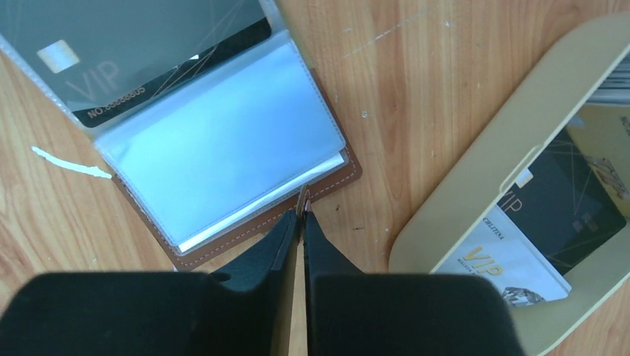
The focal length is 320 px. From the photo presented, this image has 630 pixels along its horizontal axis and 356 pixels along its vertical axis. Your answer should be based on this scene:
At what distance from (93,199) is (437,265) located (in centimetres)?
16.6

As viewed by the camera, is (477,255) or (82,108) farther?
(477,255)

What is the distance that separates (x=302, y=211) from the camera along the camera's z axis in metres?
0.149

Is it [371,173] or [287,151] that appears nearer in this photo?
[287,151]

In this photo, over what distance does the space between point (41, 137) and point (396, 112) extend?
0.166 m

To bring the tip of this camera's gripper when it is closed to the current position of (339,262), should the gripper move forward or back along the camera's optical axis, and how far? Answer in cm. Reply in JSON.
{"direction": "back", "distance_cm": 6.3}

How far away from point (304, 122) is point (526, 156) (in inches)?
3.73

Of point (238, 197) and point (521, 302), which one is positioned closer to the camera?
point (238, 197)

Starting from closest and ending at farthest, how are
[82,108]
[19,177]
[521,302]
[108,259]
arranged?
[82,108], [19,177], [108,259], [521,302]

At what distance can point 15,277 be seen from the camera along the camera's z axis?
16.3cm

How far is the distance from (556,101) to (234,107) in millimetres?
135

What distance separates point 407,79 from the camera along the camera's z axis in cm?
15.7

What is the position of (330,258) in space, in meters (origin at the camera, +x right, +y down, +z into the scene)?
(0.005, 0.023, 0.089)

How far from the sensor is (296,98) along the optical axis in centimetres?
13.9

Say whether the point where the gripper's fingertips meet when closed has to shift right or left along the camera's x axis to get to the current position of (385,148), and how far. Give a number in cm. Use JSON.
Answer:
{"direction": "right", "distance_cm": 4.4}

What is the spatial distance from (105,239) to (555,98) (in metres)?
0.221

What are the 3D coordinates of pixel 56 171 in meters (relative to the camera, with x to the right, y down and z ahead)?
(-0.119, -0.002, 0.148)

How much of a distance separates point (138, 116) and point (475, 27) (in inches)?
6.23

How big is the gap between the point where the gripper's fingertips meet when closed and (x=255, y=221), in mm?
27

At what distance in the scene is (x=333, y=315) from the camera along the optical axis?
0.101 ft

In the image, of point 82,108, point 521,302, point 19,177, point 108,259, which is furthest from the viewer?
point 521,302

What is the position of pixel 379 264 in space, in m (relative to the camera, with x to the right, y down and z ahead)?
(0.041, 0.054, 0.194)

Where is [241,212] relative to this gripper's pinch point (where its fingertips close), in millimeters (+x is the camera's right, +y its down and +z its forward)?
(-27, -2, 1)

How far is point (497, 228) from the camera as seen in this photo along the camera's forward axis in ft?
0.514

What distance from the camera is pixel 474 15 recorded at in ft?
0.494

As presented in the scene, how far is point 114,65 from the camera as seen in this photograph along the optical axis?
12.0 centimetres

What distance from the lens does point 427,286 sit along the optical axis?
33 millimetres
